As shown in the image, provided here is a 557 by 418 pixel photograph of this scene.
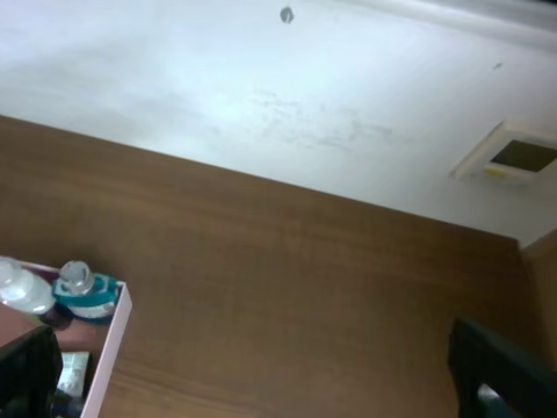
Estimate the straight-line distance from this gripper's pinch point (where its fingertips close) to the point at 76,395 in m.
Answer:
0.495

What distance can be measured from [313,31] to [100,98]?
0.388m

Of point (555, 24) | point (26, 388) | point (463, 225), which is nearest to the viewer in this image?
point (26, 388)

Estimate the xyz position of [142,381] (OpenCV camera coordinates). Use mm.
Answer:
(-194, 245, 518)

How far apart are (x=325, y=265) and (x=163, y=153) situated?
38.3 centimetres

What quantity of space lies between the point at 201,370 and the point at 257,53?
1.531ft

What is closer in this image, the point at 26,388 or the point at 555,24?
the point at 26,388

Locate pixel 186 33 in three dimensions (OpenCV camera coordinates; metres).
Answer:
(-0.130, -0.248, 0.518)

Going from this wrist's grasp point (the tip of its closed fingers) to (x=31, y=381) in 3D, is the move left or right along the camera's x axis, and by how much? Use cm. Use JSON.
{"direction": "left", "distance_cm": 4.4}

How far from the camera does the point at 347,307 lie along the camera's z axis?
0.658m

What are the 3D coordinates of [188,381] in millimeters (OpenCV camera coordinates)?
(-130, 249, 533)

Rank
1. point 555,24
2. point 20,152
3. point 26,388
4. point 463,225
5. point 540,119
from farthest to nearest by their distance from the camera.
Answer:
point 463,225 > point 20,152 > point 540,119 > point 555,24 > point 26,388

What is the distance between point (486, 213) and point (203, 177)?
0.555 m

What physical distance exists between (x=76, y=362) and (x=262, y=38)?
0.508 m

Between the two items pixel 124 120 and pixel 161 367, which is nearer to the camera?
pixel 161 367

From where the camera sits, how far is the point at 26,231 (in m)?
0.588

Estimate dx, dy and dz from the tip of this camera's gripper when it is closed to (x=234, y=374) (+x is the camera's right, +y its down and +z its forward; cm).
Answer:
(-5.5, 21.1, 46.0)

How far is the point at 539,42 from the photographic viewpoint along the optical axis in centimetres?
48.6

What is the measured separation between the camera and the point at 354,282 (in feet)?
2.252

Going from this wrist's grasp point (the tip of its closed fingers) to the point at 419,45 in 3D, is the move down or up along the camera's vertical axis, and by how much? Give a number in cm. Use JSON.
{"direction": "up", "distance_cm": 24.5}

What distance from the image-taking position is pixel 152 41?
53.3 cm

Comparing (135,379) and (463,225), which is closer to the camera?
(135,379)

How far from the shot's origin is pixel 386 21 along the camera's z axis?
47.9cm

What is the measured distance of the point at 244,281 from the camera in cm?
63.6

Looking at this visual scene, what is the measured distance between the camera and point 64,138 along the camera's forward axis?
0.702 m

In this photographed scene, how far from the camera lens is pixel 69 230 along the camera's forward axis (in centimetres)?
60.8

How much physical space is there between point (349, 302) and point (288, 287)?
0.110 m
